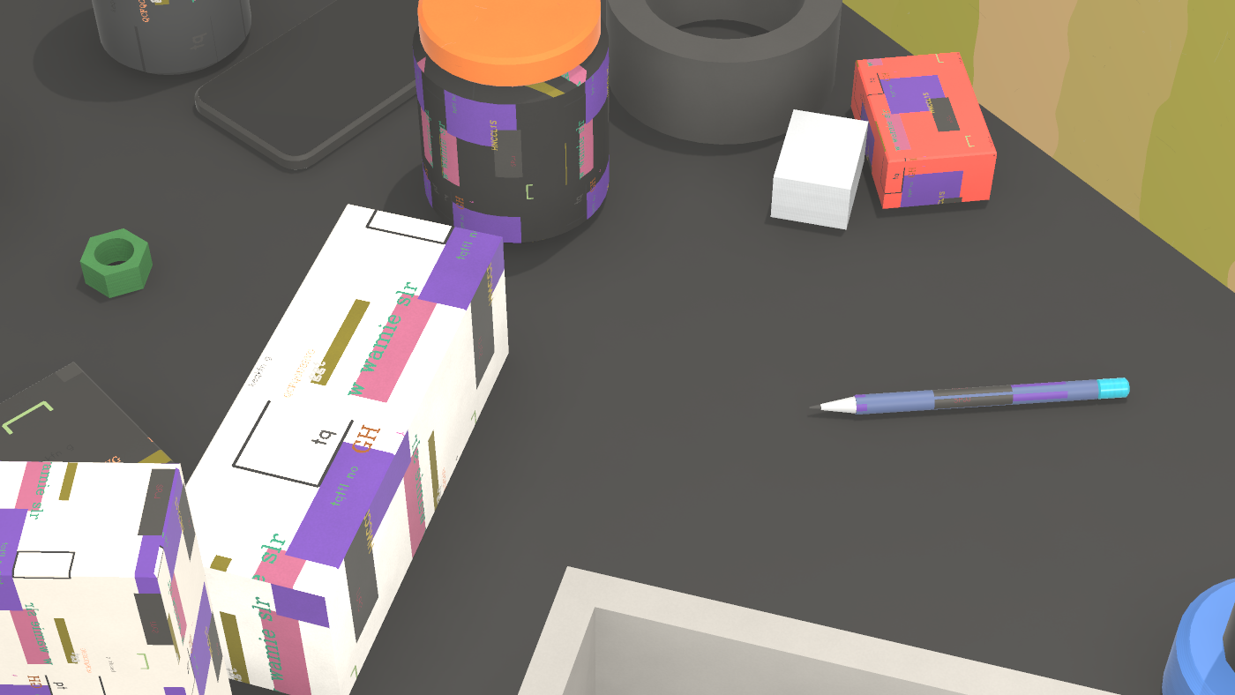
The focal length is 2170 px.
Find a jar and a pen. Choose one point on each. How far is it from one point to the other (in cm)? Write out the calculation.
Jar: pixel (513, 114), depth: about 89.0 cm
Pen: pixel (979, 396), depth: about 87.9 cm
Difference across the image: about 22.2 cm
Depth difference = 89.0 - 87.9 = 1.1 cm
Straight-line distance = sqrt(difference across the image^2 + depth difference^2) = sqrt(22.2^2 + 1.1^2) = 22.2 cm
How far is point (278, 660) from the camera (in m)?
0.772
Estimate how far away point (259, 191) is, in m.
0.974
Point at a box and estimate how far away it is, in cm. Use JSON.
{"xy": [346, 445], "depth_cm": 78.0}
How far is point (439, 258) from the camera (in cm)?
84.7
